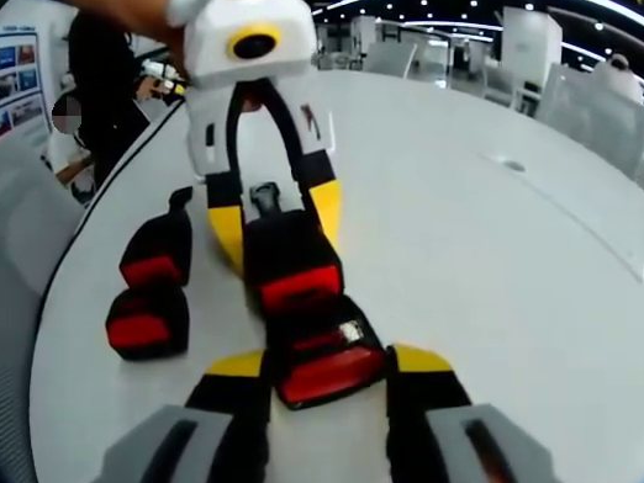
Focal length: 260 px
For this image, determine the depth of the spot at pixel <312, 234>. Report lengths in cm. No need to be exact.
16 centimetres.
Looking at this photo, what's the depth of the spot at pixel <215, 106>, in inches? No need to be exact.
5 inches.
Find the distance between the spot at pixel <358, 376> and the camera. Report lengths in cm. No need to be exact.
10 centimetres.
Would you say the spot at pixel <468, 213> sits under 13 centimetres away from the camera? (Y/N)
N.
